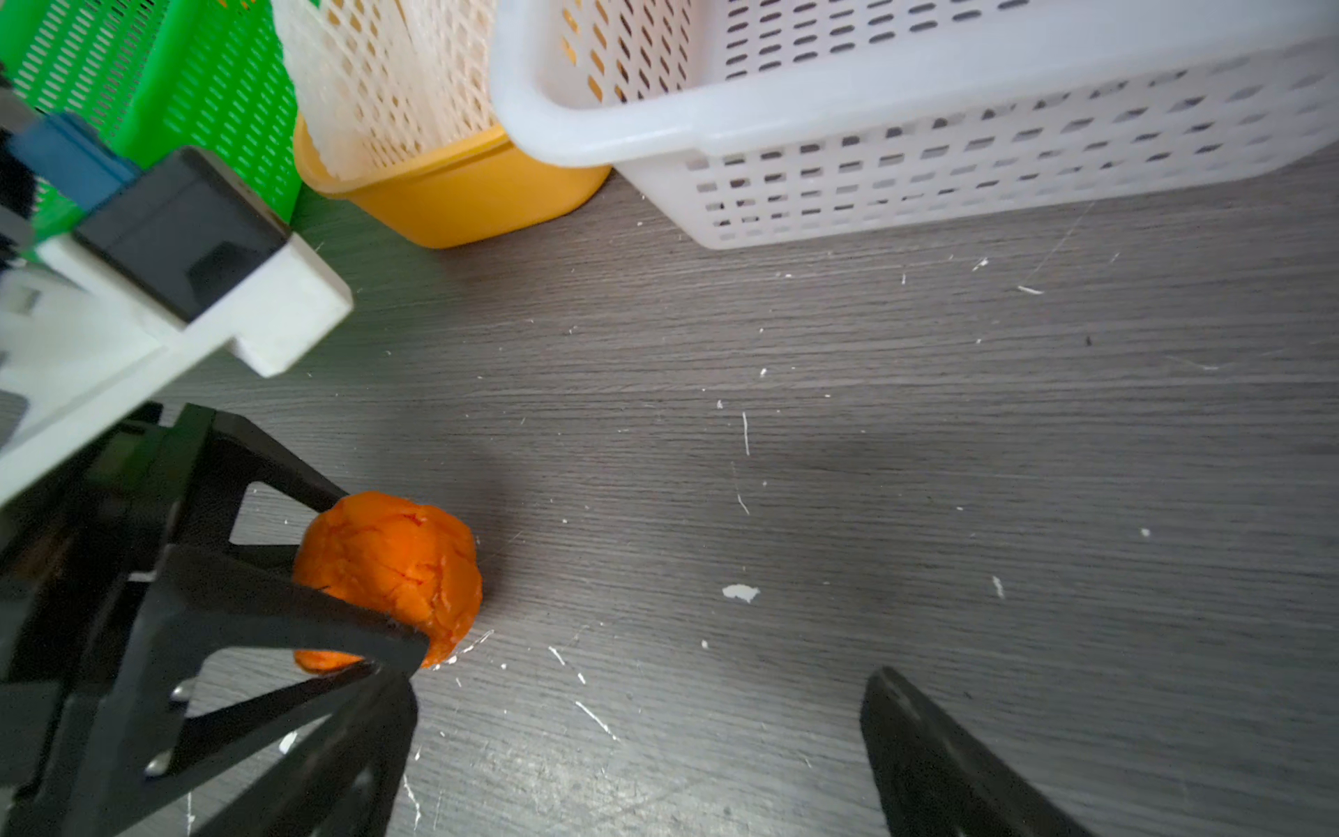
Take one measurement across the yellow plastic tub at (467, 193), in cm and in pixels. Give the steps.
True size ≈ 13.4 cm
Edges: (301, 177), (592, 194)
Size in pixels = √((592 - 301)² + (194 - 177)²) = 291 px
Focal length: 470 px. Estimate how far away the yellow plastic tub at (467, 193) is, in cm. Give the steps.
Depth = focal length × true size / size in pixels = 470 × 13.4 / 291 = 21.6 cm
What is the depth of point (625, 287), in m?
0.221
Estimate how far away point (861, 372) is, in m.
0.175
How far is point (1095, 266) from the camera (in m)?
0.157
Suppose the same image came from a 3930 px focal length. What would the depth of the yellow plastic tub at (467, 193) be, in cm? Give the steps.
Depth = focal length × true size / size in pixels = 3930 × 13.4 / 291 = 181.0 cm
